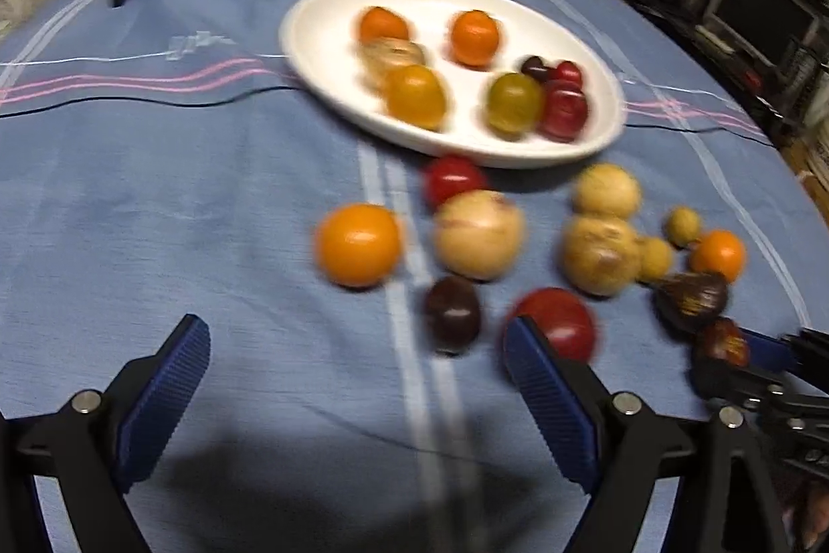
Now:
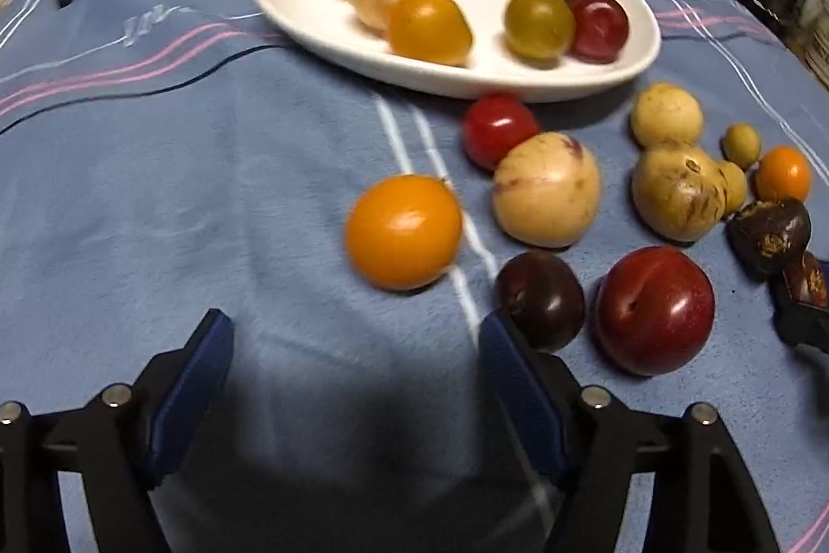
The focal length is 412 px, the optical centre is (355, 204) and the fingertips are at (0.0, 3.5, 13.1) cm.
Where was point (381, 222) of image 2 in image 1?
[341, 235]
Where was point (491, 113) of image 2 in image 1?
[445, 170]
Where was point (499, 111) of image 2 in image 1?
[451, 169]
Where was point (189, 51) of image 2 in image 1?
[223, 77]
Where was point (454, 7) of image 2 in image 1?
[436, 82]
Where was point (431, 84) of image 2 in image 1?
[407, 141]
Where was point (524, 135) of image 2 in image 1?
[465, 189]
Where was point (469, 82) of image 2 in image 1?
[436, 144]
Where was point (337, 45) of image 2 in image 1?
[339, 98]
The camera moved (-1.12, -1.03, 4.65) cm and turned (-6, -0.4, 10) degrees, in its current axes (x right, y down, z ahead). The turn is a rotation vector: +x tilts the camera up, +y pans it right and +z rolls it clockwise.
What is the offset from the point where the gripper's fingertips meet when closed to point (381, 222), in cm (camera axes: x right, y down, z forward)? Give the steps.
Match in image 1: (341, 235)
Lens distortion: small
Without the rotation = (341, 235) rotated by (6, 0.4, -10) degrees = (346, 194)
Disparity in x = 346 - 381 = -35 px
Pixels from centre = 346 - 355 = -9 px
Depth = (focal length × move right - pixels from centre × move ahead) / disparity = (412 × (-1.12) - (-9) × 4.65) / (-35) = (-461.44 - (-41.85)) / (-35) = -419.59 / (-35) = 12.0 cm
Right of the camera = (x - centre x) × depth / focal length = (381 - 355) × 12.0 / 412 = 0.8 cm
Down from the camera = (y - centre y) × depth / focal length = (222 - 204) × 12.0 / 412 = 0.5 cm
Offset = (right, down, depth) - fingertips = (0.8, 0.5, 12.0) - (0.0, 3.5, 13.1) = (0.8, -3.0, -1.1) cm
If I closed now, would that point be between the fingertips? no
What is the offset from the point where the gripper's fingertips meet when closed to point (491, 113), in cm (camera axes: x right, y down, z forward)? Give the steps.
Match in image 1: (445, 170)
Lens distortion: too large to triangulate
Depth by eye ≈ 14.8 cm
Right of the camera ≈ 5.2 cm
Down from the camera ≈ -3.5 cm
Offset = (right, down, depth) - fingertips = (5.2, -3.5, 14.8) - (0.0, 3.5, 13.1) = (5.2, -7.0, 1.7) cm
If I closed now, would that point be between the fingertips? no
